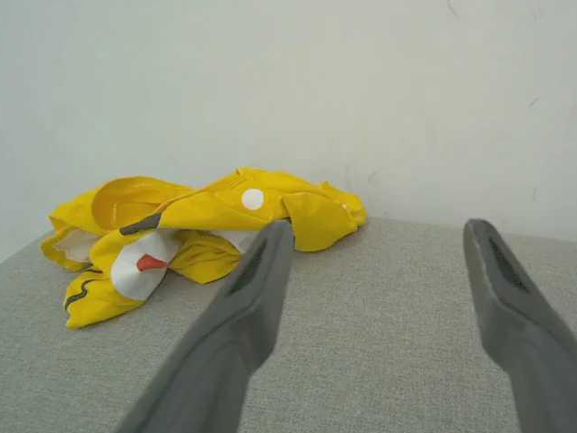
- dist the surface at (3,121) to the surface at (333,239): 646 millimeters
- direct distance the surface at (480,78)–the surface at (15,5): 655 millimeters
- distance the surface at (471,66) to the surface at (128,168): 549 millimeters
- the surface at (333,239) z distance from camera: 425 millimeters
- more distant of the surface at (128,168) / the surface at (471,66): the surface at (128,168)
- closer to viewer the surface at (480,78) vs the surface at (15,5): the surface at (480,78)
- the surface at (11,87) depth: 760 millimeters
